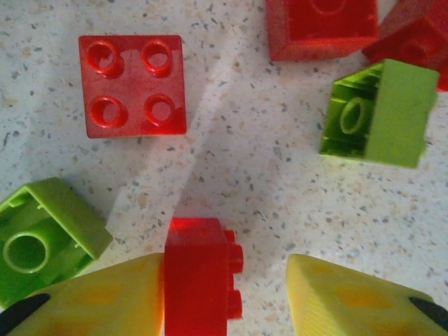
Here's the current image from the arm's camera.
How wide is the green lego at [381, 105], for grasping purposes? (in mm) 36
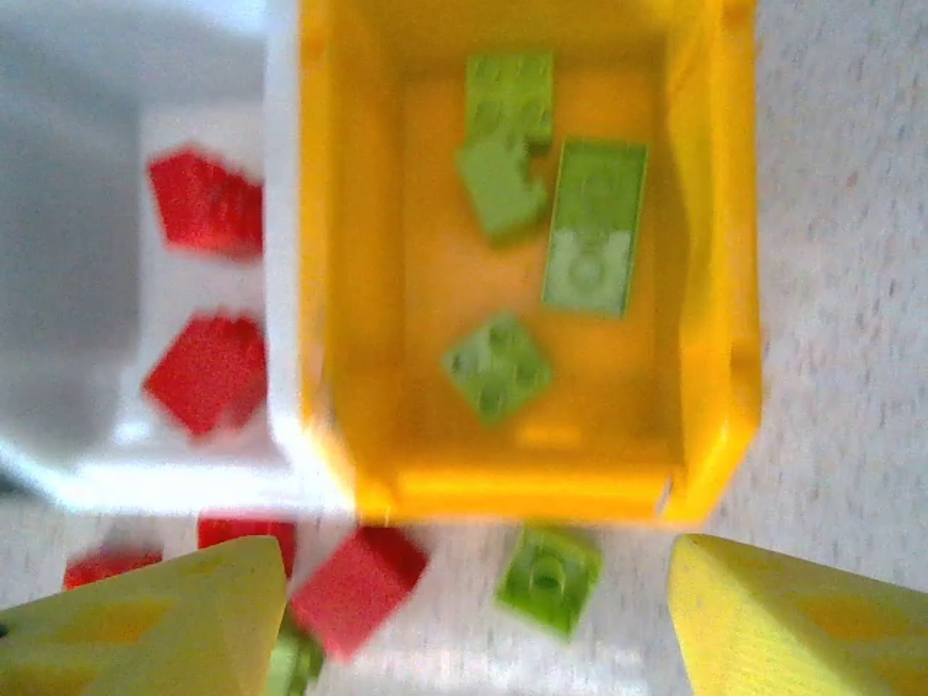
How wide is the small light-green plastic brick at [601, 180], for grasping purposes? (in mm) 31
